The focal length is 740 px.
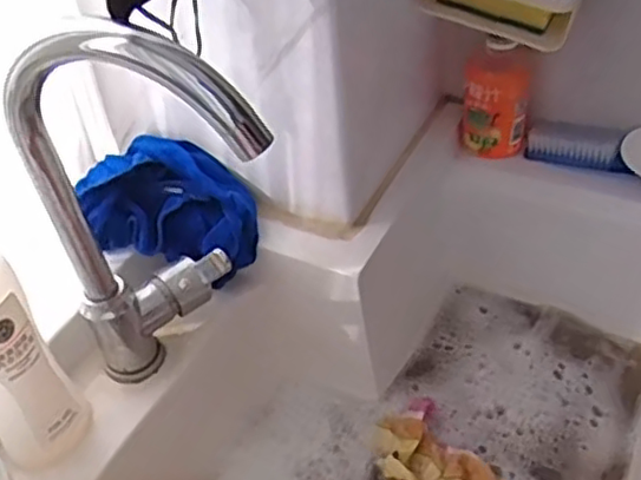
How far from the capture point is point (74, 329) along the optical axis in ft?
2.019

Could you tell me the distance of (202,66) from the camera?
0.401 meters

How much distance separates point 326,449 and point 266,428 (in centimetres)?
6.4

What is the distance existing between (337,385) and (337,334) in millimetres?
66

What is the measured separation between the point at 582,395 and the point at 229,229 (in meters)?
0.385

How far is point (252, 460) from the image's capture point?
684 millimetres

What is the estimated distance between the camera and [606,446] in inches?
26.67

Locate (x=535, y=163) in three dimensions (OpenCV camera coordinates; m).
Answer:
(0.224, -0.080, 0.755)

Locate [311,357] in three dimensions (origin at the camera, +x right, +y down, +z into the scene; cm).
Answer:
(-0.8, 11.5, 71.9)

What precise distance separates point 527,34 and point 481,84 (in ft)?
0.329

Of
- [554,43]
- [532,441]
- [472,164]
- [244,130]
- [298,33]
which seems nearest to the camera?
[244,130]

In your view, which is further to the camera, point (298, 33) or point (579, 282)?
point (579, 282)

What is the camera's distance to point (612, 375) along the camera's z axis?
0.741 m

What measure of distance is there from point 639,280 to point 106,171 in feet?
1.728

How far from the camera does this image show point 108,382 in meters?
0.621

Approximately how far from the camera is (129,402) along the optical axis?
61.7cm

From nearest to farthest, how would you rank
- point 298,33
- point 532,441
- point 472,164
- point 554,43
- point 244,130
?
point 244,130 < point 298,33 < point 554,43 < point 532,441 < point 472,164

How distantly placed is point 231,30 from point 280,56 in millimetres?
46

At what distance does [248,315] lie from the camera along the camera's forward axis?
2.251 feet

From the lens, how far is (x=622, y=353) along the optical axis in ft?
2.467

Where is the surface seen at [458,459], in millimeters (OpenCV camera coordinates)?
(127, 201, 662)

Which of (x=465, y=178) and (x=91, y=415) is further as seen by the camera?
(x=465, y=178)
